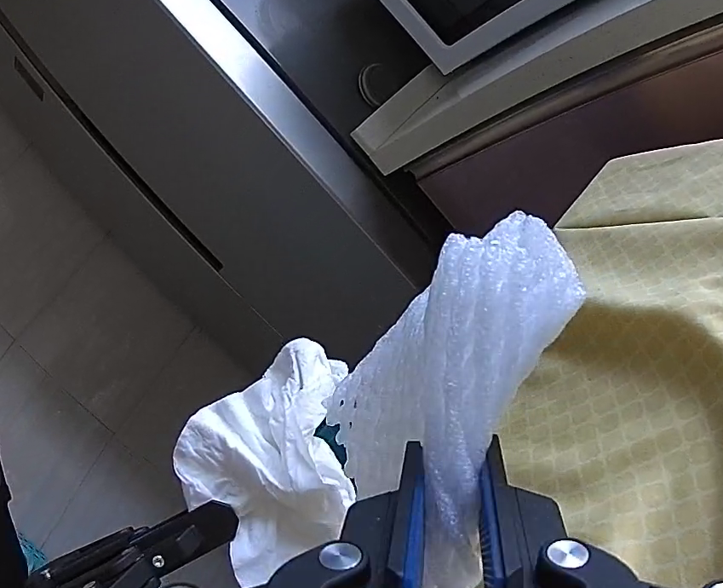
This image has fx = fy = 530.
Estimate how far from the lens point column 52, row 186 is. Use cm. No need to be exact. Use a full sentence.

Measured from the camera, point column 52, row 186 is 134 cm away.

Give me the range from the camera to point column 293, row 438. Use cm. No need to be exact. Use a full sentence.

Point column 293, row 438 appears at a camera distance of 21 cm.

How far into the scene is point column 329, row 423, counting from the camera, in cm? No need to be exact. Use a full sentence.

In this image, the depth of point column 329, row 423 is roughly 21 cm.

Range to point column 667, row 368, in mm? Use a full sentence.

Looking through the camera, point column 667, row 368 is about 199 mm away.

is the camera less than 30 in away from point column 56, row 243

no

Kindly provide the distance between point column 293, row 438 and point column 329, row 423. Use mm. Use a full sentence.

The Euclidean distance from point column 293, row 438 to point column 329, row 423 measures 17 mm.

